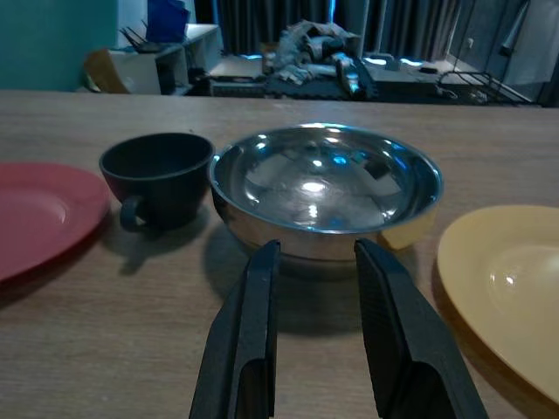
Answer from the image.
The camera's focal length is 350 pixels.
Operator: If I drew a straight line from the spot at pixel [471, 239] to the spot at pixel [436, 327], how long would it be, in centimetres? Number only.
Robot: 23.4
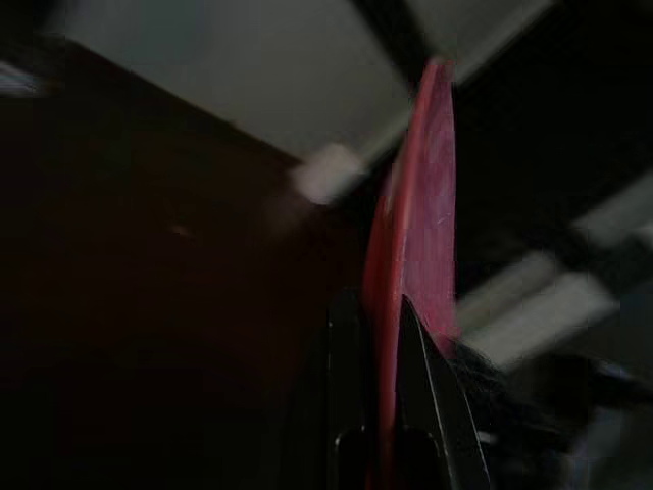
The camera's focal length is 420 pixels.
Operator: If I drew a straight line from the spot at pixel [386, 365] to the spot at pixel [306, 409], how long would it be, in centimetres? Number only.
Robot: 1.6
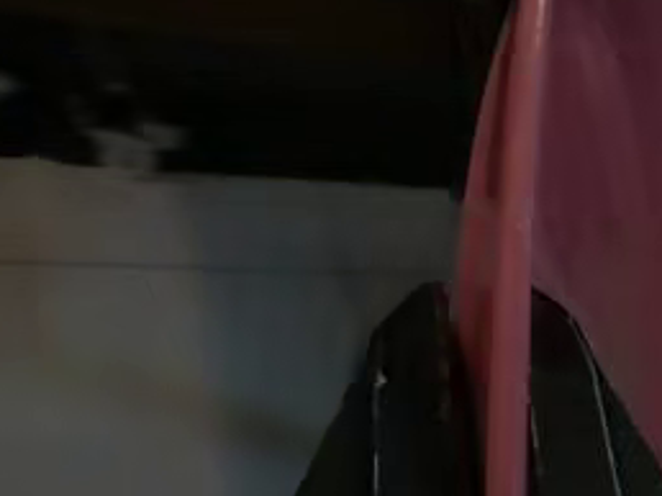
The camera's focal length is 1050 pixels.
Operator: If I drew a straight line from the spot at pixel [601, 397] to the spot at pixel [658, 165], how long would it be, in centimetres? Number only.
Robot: 10.9
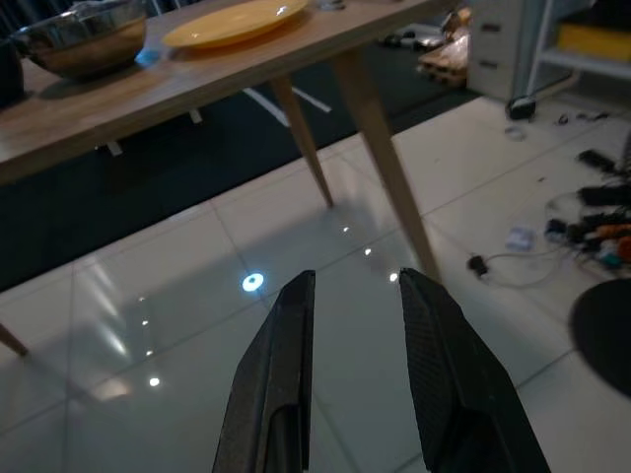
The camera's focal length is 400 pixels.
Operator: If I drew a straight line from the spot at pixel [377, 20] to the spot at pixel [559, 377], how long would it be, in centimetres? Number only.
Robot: 76.5
